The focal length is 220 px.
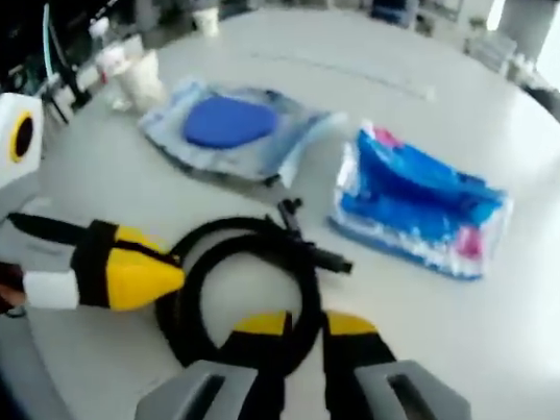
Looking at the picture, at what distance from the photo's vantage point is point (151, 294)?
0.328ft

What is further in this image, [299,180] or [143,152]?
[143,152]

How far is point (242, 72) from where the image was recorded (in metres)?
0.286

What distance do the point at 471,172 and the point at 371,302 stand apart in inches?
6.88

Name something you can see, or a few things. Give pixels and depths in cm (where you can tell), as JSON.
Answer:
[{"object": "paper cup", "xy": [144, 75], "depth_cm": 21.0}, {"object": "long white strip", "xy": [344, 75], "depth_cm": 26.0}, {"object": "cable", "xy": [227, 250]}]

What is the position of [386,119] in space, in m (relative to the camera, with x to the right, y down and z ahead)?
(0.112, -0.099, 0.204)

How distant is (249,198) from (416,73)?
1.160 ft

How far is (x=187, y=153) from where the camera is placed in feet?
0.597

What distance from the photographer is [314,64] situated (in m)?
0.284

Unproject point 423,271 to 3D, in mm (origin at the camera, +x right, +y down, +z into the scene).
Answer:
(97, 42, 124)

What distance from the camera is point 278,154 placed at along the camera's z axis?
0.167 m

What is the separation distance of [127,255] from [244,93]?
0.221 m

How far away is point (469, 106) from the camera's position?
22.6 centimetres

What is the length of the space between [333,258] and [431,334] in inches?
3.44

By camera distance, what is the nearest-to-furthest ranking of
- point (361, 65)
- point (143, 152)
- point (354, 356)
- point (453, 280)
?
1. point (354, 356)
2. point (453, 280)
3. point (143, 152)
4. point (361, 65)

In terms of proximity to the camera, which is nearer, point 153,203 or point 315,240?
point 315,240

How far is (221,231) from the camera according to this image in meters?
0.152

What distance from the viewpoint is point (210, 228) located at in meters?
0.148
